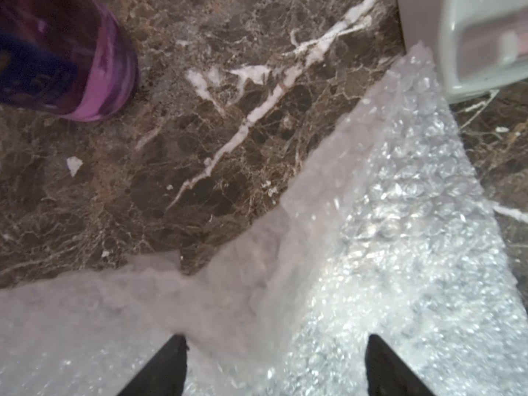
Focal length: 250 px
Is the bubble wrap sheet located at (375, 252) within 2 centimetres of the gripper's line of approach? (yes/no)
Answer:
No.
how far sideways is the bottle from the tool tip
Answer:
Estimate: 7.5 centimetres to the left.
Along the tool's pointing axis, how far past the tip is the bottle?
Answer:
About 2.6 centimetres along the axis.
Does the robot need to move its hand up or down, as its camera sees things, to point at the bottle?
Answer:
It has to go up to point at the bottle.
